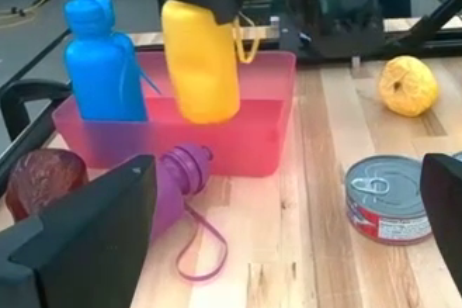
Query: Does the yellow fruit measure wider than 10 centimeters across?
A: No
B: Yes
Result: A
Query: Who's farther from the camera here, the purple bottle or the yellow fruit?
A: the yellow fruit
B: the purple bottle
Result: A
Query: Measure the yellow fruit at <407, 83> to the purple bottle at <183, 166>, straight line.
A: 29 centimeters
B: 13 centimeters
Result: A
